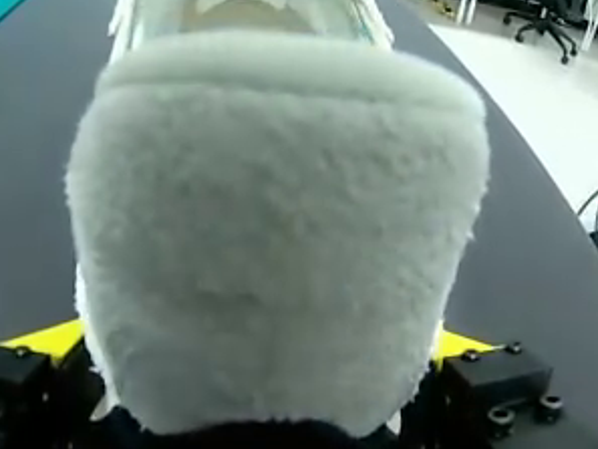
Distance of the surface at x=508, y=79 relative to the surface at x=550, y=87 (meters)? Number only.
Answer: 0.35
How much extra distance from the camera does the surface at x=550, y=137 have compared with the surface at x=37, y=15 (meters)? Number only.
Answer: 1.44
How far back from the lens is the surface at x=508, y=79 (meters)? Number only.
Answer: 2.09
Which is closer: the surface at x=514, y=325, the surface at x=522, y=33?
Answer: surface at x=514, y=325
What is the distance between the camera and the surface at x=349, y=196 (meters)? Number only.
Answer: 0.05
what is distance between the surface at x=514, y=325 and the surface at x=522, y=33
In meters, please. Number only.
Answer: 3.37
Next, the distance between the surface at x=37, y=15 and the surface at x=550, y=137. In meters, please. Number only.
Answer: 2.05
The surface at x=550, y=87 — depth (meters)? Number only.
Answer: 2.14
